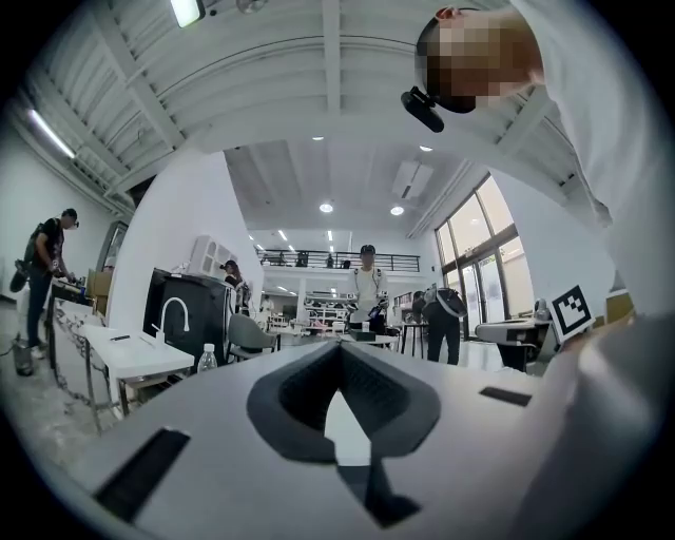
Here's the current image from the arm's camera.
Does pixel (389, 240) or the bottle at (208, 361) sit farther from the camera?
Pixel (389, 240) lies farther out.

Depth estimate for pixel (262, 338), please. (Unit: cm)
Looks like 117.7 cm.

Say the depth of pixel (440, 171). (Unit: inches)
Maybe 176.6 in.

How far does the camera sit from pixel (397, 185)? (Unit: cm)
526.7 cm.

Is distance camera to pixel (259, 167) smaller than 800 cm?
yes

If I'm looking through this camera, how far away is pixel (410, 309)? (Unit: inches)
That's 94.7 in.

